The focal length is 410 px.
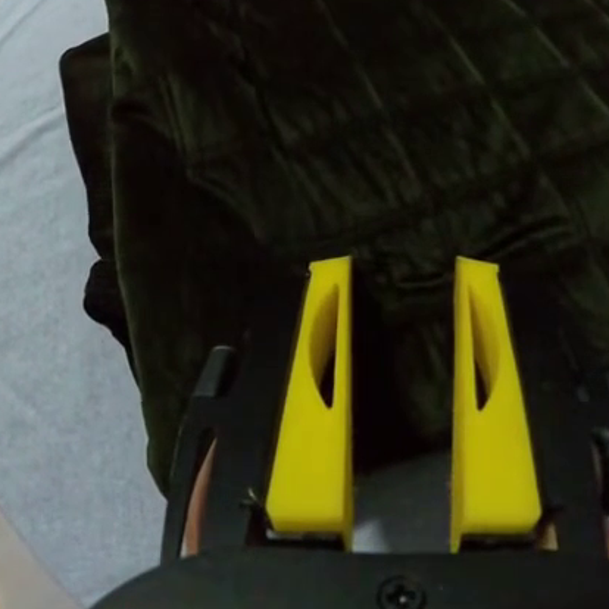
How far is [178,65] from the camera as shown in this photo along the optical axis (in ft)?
0.750

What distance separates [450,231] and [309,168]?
0.252ft

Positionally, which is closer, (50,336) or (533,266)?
(533,266)

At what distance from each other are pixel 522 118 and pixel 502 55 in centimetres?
5.6

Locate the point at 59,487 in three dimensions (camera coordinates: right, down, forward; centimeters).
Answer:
(-14.8, 10.6, 21.3)

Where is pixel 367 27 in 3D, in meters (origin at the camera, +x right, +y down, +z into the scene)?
(0.032, -0.176, 0.226)

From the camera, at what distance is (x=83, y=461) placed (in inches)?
8.49

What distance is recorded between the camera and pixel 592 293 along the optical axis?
0.501ft

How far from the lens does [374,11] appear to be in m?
0.231

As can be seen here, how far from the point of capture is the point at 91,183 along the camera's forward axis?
0.224m

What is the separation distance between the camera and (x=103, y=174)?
222 millimetres

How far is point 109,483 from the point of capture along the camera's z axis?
0.689 ft

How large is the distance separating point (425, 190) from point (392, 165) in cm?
2.1

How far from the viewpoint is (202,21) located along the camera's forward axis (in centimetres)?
24.9

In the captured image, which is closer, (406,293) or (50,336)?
(406,293)

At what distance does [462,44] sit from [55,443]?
0.340 metres

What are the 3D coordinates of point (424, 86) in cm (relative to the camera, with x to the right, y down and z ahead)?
(6.2, -12.0, 20.0)

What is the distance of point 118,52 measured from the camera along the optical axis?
0.233m

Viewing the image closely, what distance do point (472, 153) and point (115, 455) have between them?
246 millimetres
